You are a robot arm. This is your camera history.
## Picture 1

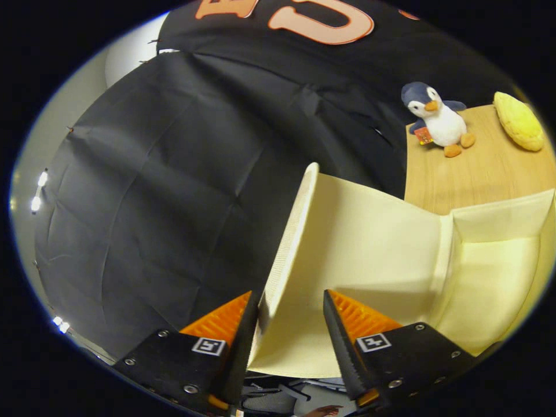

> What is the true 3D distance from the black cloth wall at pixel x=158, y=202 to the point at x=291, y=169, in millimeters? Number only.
477
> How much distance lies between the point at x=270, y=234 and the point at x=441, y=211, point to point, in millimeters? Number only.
512
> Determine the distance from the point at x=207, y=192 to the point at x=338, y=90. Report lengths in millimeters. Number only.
667
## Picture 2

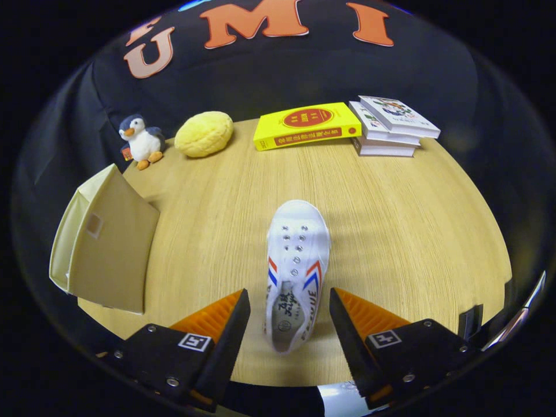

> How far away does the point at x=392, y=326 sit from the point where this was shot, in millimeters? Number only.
73
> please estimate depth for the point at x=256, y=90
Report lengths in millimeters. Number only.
548
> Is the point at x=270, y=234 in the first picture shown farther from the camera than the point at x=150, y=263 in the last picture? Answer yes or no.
Yes
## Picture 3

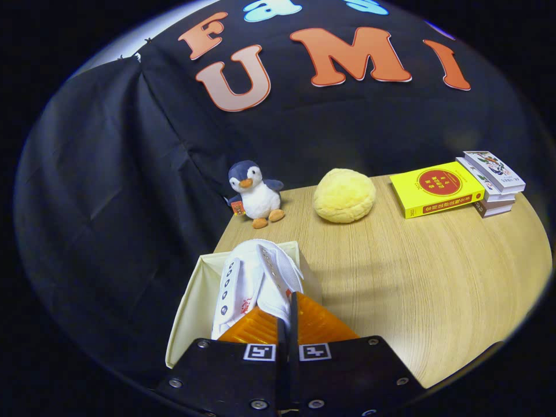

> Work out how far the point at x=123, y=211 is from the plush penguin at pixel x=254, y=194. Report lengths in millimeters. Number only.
559
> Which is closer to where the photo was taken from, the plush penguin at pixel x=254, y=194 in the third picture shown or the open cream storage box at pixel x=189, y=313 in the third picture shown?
open cream storage box
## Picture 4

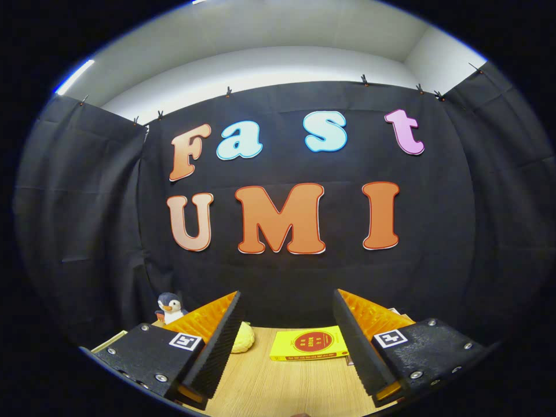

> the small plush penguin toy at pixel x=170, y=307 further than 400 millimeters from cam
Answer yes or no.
Yes
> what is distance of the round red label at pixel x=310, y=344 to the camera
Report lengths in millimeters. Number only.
440
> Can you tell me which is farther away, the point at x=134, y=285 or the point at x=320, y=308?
point at x=134, y=285
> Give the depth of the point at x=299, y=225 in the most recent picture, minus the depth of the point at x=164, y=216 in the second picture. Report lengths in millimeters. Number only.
354
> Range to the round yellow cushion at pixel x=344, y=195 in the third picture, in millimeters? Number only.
419
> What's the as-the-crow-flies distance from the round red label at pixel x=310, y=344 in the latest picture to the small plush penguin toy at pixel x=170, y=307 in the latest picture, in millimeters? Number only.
518
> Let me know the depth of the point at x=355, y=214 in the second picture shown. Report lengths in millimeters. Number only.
304
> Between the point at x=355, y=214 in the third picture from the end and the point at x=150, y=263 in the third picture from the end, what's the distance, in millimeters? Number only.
400
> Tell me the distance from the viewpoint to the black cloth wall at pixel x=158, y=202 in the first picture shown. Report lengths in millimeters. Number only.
520
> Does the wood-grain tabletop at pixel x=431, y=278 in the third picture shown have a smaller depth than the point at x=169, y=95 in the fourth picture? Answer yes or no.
Yes
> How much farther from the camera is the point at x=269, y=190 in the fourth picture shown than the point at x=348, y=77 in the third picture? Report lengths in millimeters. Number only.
331
